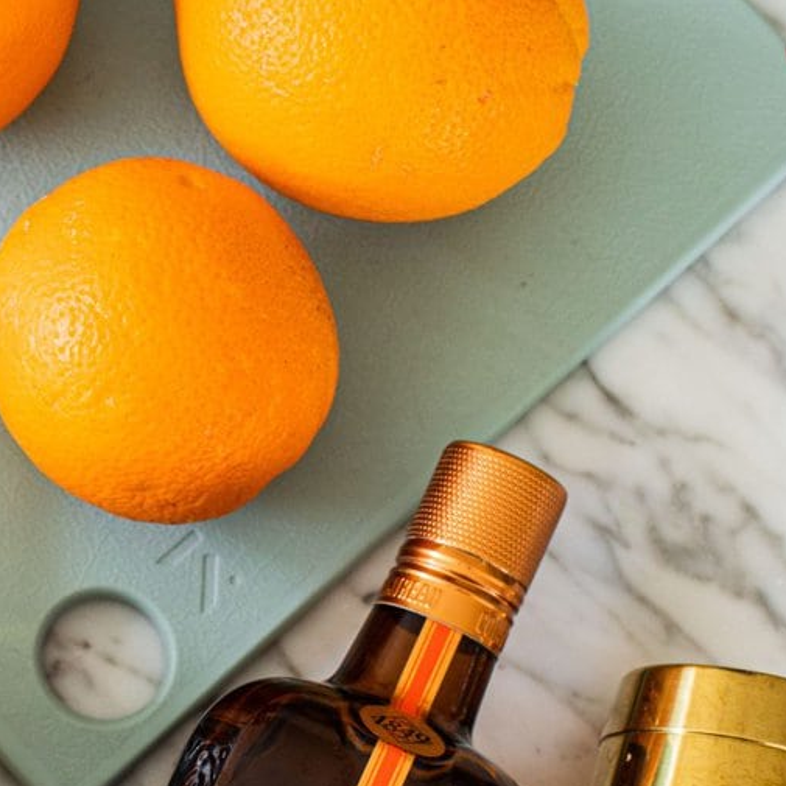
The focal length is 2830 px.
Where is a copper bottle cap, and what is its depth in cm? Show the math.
Position in the image: (475, 540)
Opposite edges: (439, 617), (514, 455)
Size in pixels = sqrt((514 - 439)^2 + (617 - 455)^2) = 179 px
True size ≈ 4.1 cm
Depth = focal length * true size / size in pixels = 2830 * 4.1 / 179 = 64.8 cm
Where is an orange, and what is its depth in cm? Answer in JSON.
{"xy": [380, 28], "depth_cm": 63.9}
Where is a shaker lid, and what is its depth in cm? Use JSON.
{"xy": [743, 710], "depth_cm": 66.0}
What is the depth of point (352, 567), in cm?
72.1
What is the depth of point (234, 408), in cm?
64.2
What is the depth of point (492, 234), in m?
0.729
